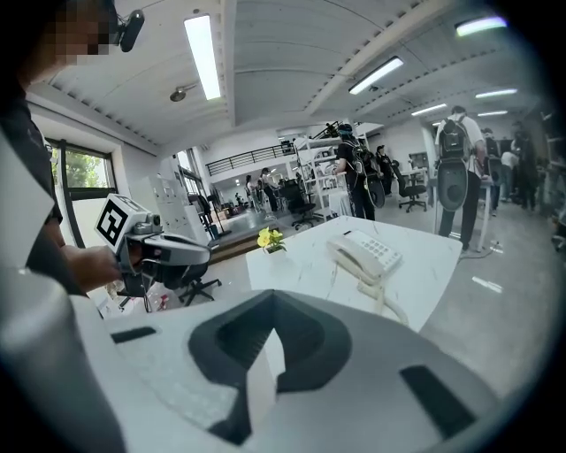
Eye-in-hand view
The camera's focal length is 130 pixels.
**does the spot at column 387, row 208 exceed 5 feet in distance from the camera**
yes

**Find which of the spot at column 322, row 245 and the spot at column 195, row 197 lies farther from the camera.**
spot at column 195, row 197

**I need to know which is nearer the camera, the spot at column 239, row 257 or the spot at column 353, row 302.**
spot at column 353, row 302

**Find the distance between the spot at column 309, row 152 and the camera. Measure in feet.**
8.6

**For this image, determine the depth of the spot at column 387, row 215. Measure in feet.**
7.4

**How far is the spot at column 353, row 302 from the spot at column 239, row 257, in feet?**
8.4

